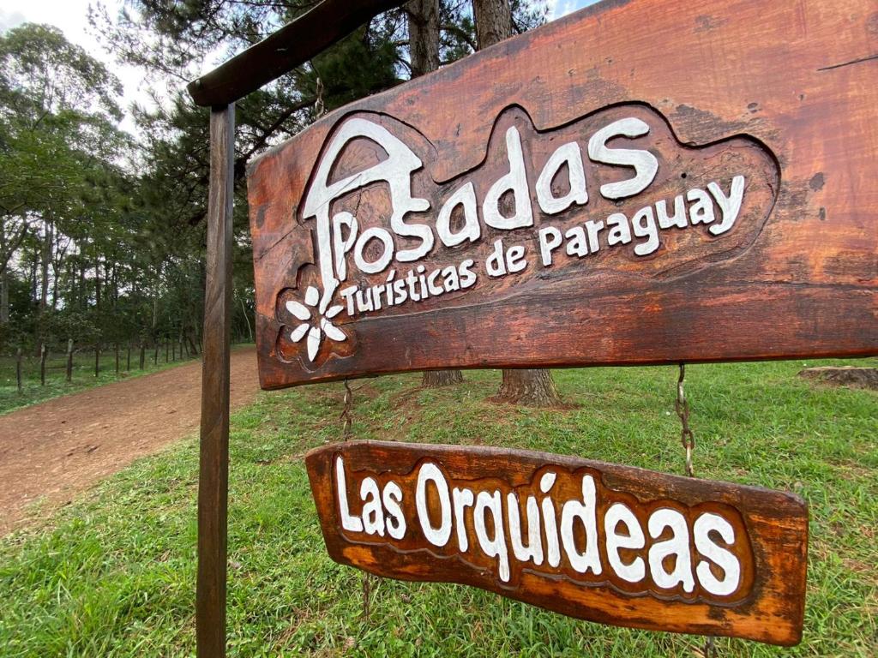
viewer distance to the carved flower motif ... 715 millimetres
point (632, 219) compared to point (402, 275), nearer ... point (632, 219)
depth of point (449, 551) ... 610 millimetres
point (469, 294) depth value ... 615 millimetres
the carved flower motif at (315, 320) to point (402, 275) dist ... 165 millimetres
